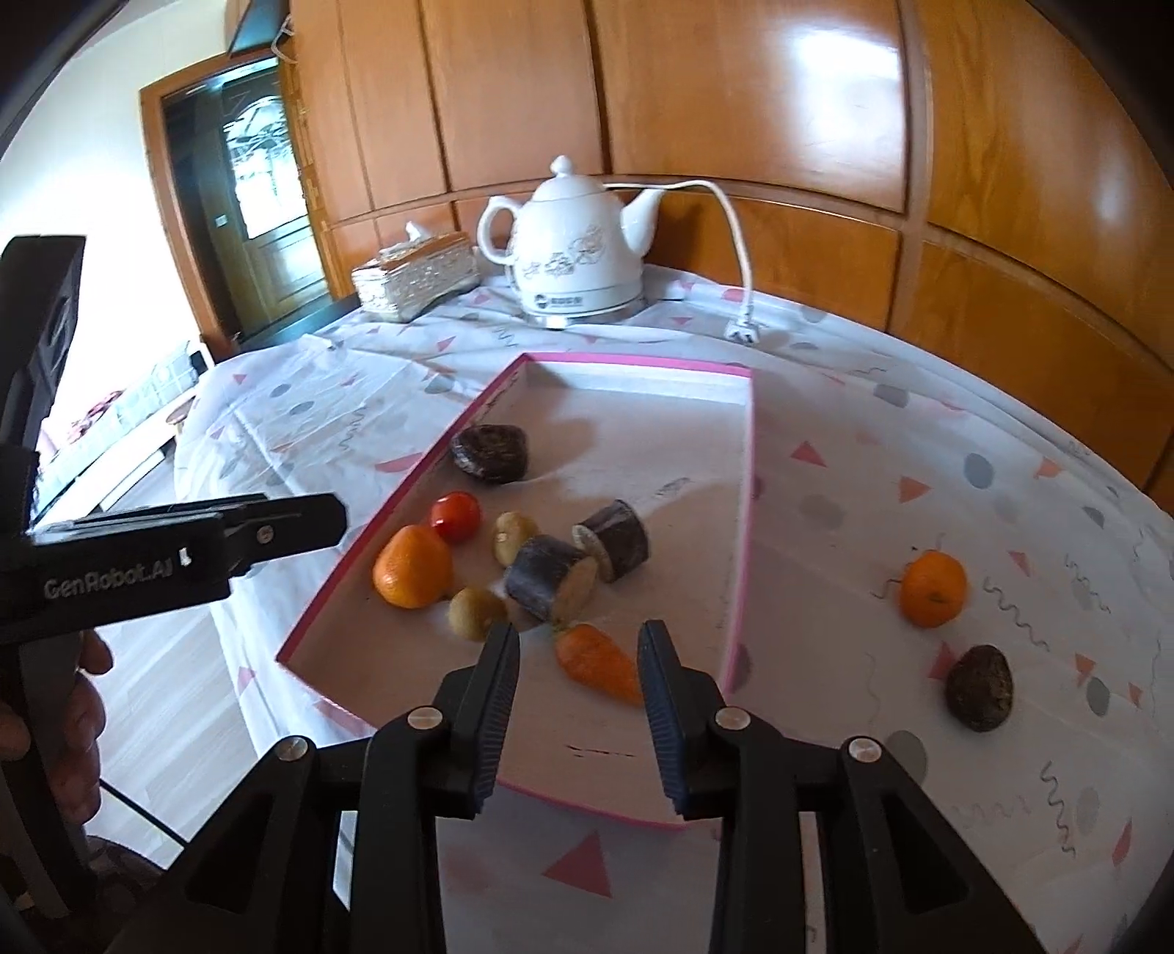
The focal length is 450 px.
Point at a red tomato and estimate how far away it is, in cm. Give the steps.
Position in the image: (456, 517)
Opposite edges: (438, 498), (476, 535)
Size in the image = sqrt((476 - 438)^2 + (535 - 498)^2) = 53 px
Physical size: about 2.9 cm
Distance = focal length * physical size / size in the image = 450 * 2.9 / 53 = 24.6 cm
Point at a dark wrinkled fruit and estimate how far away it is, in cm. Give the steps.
Position in the image: (490, 453)
Opposite edges: (452, 454), (529, 454)
Size in the image = 529 - 452 = 77 px
Physical size: about 4.7 cm
Distance = focal length * physical size / size in the image = 450 * 4.7 / 77 = 27.5 cm
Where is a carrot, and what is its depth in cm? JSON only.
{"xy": [599, 660], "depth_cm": 16.9}
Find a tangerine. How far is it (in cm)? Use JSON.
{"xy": [412, 565], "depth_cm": 19.6}
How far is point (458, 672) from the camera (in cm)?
9.2
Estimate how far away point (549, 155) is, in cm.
50.2
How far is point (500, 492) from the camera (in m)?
0.274
